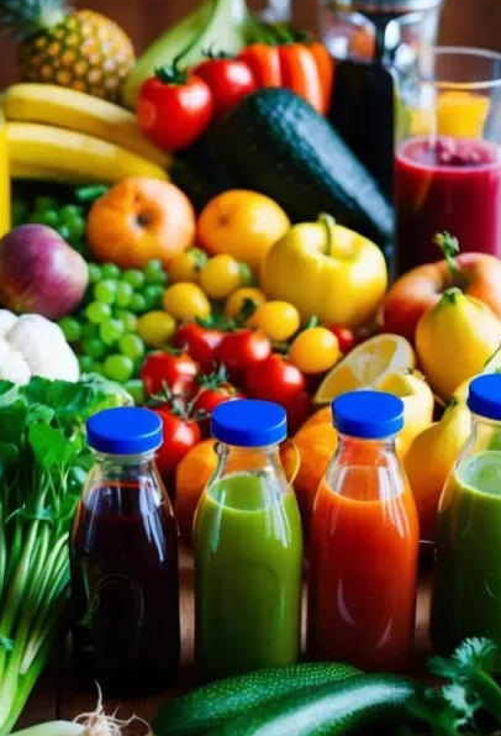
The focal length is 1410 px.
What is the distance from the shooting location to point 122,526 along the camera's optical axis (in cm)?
101

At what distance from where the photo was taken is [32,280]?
4.85 feet

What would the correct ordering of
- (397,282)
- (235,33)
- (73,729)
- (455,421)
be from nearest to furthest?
(73,729), (455,421), (397,282), (235,33)

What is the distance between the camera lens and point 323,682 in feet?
3.30

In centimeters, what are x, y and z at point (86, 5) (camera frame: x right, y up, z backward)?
(-38, 84, -325)

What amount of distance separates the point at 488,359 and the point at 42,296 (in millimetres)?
489

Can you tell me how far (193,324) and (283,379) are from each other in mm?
145

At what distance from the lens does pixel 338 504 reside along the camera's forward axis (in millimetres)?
1027

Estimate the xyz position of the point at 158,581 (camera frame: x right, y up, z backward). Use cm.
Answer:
(-7, -15, -103)

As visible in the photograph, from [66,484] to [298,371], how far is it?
0.34 metres

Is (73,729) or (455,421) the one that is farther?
(455,421)

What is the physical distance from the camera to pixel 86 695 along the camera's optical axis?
1.06 m

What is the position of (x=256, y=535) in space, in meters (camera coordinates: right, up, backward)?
(0.00, -0.12, -1.01)

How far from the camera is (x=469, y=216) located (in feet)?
5.37

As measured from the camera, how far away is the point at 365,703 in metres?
0.99

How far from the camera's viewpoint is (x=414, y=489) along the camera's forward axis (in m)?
1.19

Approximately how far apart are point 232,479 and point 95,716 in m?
0.19

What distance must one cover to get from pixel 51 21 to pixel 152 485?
1081 millimetres

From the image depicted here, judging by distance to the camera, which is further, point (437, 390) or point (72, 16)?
point (72, 16)

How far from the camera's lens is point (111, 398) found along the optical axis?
50.1 inches

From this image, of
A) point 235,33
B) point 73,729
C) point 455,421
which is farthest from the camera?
point 235,33

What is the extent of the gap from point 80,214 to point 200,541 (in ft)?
2.53

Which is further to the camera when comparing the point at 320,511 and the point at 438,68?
the point at 438,68
